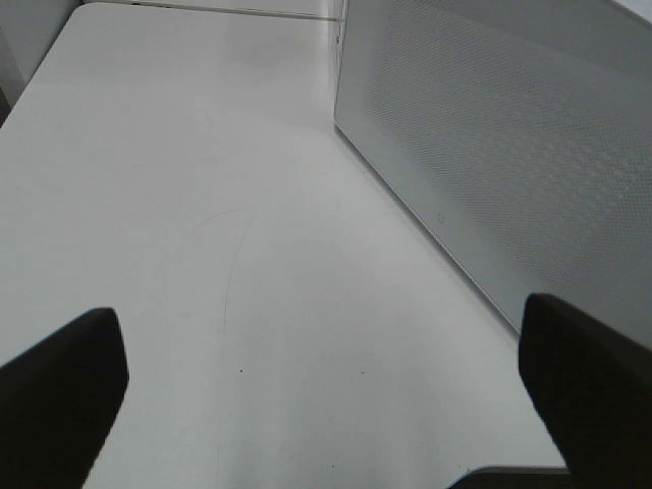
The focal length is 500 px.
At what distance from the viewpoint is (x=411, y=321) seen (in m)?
0.401

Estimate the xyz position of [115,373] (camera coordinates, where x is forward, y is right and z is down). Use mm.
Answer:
(116, -48, 35)

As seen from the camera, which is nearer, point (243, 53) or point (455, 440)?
point (455, 440)

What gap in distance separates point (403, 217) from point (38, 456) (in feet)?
1.337

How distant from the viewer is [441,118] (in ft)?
1.267

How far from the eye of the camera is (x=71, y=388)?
9.8 centimetres

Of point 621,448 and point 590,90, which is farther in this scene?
point 590,90

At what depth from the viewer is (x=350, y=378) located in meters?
0.368

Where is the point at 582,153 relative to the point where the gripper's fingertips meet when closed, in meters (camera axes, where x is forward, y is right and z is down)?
(0.170, 0.148, -0.071)

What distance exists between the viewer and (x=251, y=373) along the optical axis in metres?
0.366

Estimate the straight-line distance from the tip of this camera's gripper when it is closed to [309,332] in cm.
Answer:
27.5

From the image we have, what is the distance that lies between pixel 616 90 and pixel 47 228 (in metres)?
0.438

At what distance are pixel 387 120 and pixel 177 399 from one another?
28.6 centimetres

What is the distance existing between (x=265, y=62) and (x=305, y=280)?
32.7 cm

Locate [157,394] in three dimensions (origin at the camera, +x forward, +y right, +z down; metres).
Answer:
(0.353, -0.116, 0.120)

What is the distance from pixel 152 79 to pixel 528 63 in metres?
0.441

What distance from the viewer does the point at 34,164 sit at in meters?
0.494

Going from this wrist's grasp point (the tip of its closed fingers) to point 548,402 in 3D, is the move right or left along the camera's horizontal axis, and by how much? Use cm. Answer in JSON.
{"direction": "right", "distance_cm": 4.9}

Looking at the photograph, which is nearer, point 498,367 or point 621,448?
point 621,448

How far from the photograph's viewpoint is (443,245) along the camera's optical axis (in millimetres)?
445

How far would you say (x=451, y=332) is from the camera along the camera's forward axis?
39.6cm

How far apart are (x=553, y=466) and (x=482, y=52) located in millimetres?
277

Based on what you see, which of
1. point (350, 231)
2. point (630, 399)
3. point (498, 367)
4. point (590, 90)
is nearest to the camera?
point (630, 399)

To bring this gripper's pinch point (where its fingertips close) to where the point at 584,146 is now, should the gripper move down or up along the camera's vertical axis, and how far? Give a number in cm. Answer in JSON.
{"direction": "up", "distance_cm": 7.5}

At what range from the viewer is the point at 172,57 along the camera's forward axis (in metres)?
0.625

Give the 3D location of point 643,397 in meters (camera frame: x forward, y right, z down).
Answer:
(0.080, 0.051, 0.028)

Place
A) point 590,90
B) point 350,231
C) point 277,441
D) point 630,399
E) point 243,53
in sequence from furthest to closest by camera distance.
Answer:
point 243,53
point 350,231
point 277,441
point 590,90
point 630,399
